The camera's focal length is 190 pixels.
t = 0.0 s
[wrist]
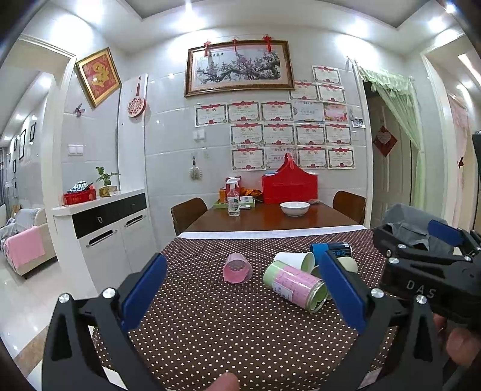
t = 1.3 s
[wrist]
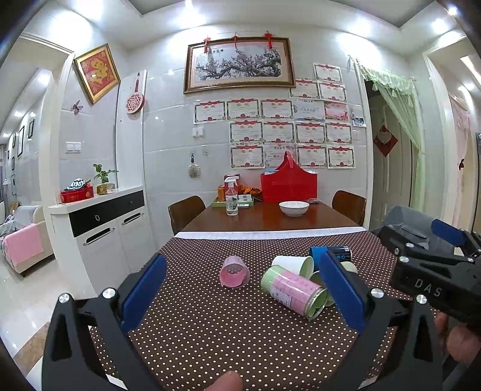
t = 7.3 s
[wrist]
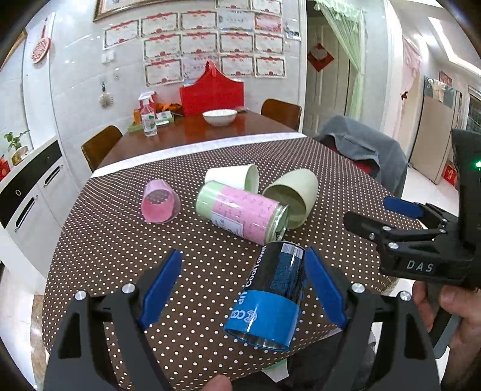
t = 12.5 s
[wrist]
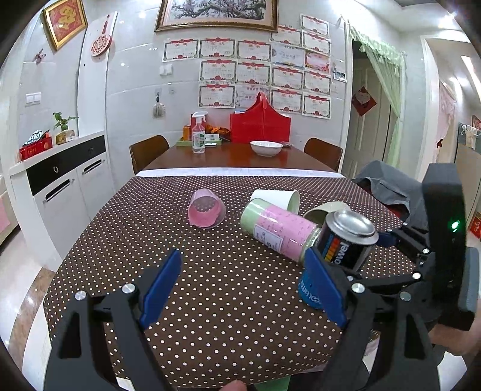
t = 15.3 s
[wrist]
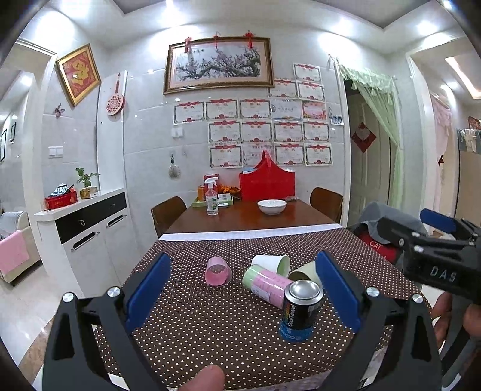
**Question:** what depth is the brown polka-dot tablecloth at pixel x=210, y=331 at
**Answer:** 30.0 cm.

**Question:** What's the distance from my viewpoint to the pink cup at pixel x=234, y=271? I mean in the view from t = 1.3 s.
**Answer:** 43.2 cm.

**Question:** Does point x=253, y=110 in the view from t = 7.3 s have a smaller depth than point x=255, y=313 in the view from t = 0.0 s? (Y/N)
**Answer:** N.

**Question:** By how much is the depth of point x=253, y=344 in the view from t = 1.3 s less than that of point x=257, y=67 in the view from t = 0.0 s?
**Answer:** 110.9 cm.

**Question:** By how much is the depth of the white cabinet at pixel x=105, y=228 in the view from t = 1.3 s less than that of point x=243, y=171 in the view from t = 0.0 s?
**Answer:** 49.8 cm.

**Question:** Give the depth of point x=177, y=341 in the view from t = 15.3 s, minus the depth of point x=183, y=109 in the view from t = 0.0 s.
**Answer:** -121.8 cm.

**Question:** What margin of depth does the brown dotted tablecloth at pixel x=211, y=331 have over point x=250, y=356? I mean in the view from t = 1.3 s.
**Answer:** 5.9 cm.

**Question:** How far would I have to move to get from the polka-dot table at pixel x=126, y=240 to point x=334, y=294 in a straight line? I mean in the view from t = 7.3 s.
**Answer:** 32.3 cm.

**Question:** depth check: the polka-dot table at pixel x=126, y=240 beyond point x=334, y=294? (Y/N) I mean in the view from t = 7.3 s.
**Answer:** Y.

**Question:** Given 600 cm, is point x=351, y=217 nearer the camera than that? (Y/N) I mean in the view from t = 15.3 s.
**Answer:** Y.

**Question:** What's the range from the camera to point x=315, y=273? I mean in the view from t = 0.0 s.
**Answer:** 34.8 cm.

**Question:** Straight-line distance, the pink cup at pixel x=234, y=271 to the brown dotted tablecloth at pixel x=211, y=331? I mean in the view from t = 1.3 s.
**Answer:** 17.5 cm.

